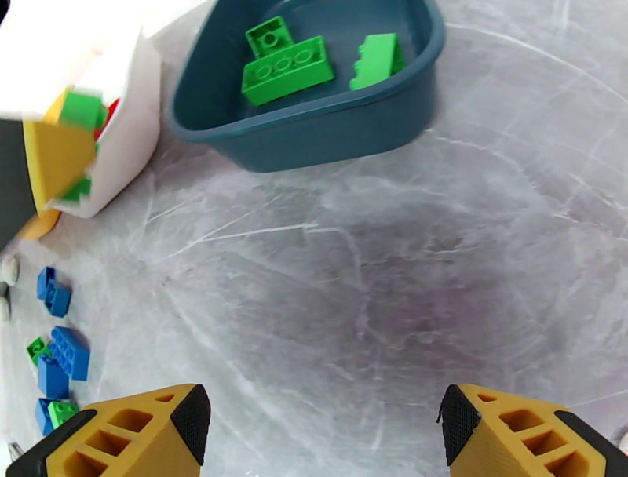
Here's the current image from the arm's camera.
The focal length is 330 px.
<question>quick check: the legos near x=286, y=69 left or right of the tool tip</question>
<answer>left</answer>
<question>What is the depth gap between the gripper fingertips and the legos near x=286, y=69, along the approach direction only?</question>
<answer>0.180 meters</answer>
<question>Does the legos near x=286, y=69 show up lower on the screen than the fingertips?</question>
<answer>no</answer>
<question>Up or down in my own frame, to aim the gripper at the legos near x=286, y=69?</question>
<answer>up</answer>
